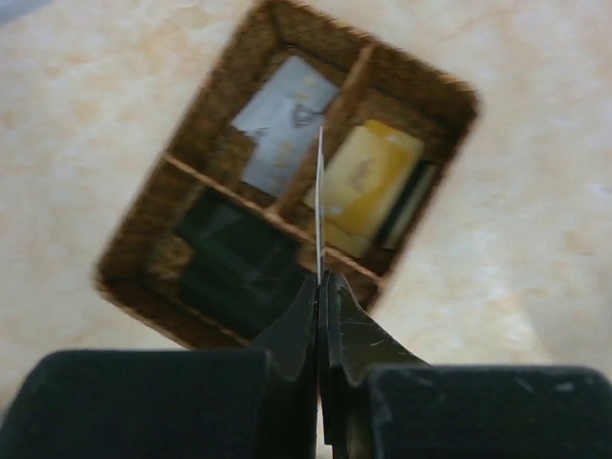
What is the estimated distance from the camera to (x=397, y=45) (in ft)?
1.240

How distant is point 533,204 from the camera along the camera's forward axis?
13.92 inches

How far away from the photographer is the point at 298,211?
14.50 inches

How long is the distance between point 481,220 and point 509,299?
7.3cm

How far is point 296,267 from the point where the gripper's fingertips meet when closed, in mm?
214

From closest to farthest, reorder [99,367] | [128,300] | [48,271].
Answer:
[99,367]
[128,300]
[48,271]

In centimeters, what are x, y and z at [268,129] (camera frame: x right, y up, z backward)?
(-3.4, 9.0, -37.5)

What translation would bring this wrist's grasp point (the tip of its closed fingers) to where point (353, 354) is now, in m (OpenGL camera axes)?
(0.002, -0.006, 0.067)

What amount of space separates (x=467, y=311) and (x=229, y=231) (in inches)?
8.61

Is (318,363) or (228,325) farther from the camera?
(228,325)

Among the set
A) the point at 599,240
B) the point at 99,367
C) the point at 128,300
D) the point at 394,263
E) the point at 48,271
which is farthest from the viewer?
the point at 48,271

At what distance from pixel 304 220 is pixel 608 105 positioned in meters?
0.293

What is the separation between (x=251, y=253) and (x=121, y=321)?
133 millimetres

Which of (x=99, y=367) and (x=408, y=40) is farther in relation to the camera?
(x=408, y=40)

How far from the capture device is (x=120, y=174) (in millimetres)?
392

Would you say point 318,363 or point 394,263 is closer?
point 318,363

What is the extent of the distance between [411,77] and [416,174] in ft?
0.271

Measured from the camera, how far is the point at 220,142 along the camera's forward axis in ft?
1.245

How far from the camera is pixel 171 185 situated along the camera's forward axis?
1.107ft

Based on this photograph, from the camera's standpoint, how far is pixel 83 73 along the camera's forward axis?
0.404 m

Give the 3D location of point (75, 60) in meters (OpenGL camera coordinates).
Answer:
(-0.222, 0.163, -0.406)

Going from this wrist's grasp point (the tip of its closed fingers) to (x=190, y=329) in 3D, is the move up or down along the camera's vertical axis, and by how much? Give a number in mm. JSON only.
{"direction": "down", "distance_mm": 59}

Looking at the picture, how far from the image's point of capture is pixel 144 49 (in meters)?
0.401

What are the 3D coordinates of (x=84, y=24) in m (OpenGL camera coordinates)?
(-0.215, 0.199, -0.409)

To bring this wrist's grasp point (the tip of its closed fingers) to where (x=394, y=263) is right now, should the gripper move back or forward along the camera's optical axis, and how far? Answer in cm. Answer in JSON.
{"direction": "forward", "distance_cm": 13.8}

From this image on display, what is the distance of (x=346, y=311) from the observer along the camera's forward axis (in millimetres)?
110

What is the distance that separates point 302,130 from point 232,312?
173mm
